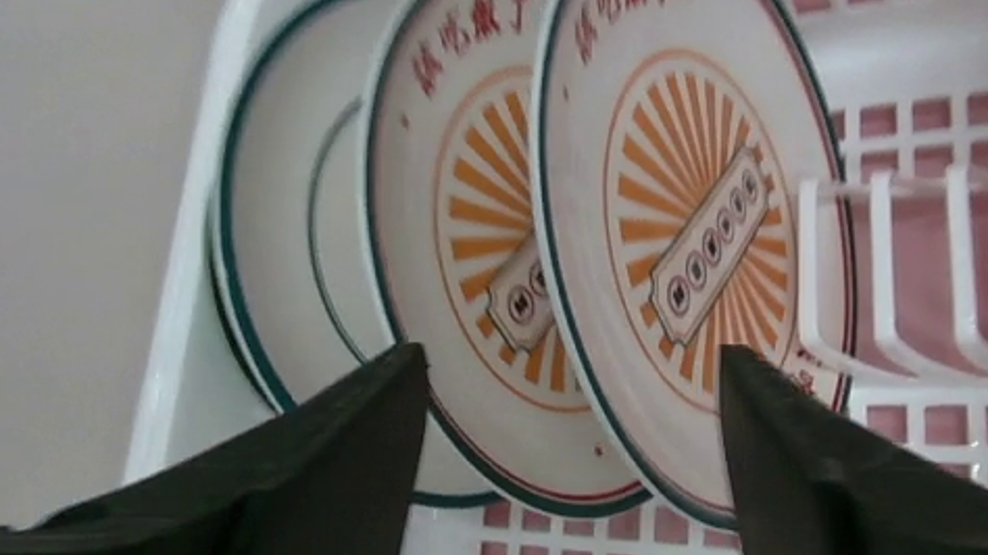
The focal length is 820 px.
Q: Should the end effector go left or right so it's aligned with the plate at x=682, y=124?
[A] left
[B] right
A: B
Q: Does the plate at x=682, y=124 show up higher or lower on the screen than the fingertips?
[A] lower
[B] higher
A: B
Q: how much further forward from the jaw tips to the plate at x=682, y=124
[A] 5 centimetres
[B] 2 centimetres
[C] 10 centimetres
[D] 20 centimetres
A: C
